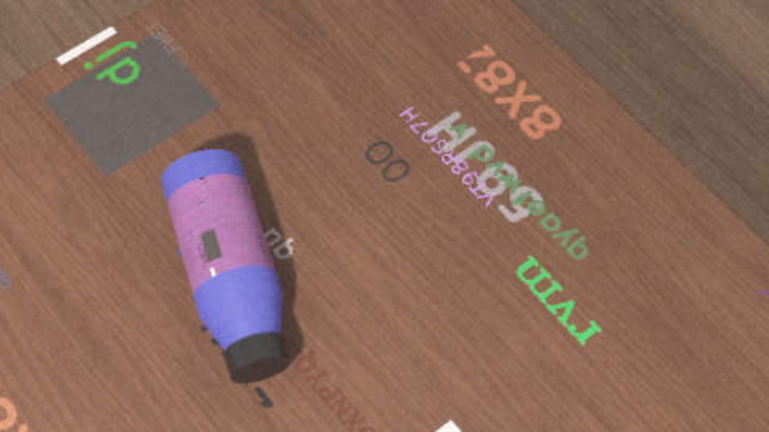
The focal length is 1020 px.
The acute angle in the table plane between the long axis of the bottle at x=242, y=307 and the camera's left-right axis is 71 deg.
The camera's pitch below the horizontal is 62 deg.
